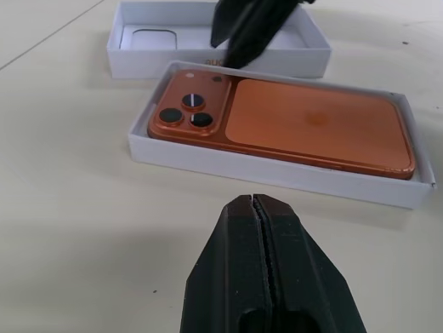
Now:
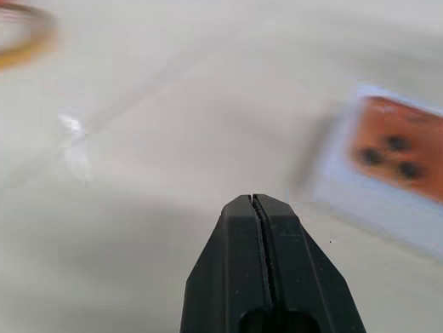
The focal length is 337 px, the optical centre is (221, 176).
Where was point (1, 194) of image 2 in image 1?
out of view
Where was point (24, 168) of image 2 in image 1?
out of view
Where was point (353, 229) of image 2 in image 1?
[174, 175]
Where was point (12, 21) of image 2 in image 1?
out of view
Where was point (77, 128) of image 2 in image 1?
out of view
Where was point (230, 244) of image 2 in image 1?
on the gripper
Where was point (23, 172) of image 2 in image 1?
out of view
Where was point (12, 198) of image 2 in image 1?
out of view
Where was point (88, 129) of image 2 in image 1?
out of view
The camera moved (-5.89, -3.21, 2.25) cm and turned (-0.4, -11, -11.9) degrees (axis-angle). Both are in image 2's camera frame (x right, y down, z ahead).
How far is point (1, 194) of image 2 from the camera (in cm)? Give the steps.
In image 1: out of view, so can't triangulate
Estimated depth ≈ 18.2 cm
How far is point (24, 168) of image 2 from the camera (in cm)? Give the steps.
In image 1: out of view, so can't triangulate
Estimated depth ≈ 19.5 cm
